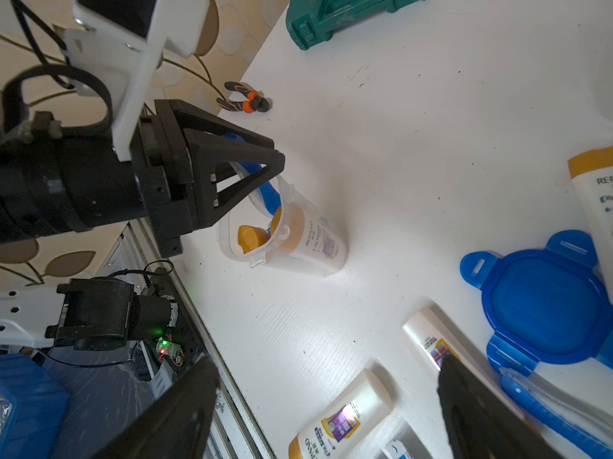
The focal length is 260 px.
Is the spot at <241, 54> in excess of 1000 millimetres from the lens? -> Nope.
How far away from the viewer does the spot at <606, 383> sit? -> Around 178 millimetres.
Estimate depth: the spot at <516, 25>. -> Around 282 millimetres.
depth of the spot at <503, 93> -> Around 269 millimetres.
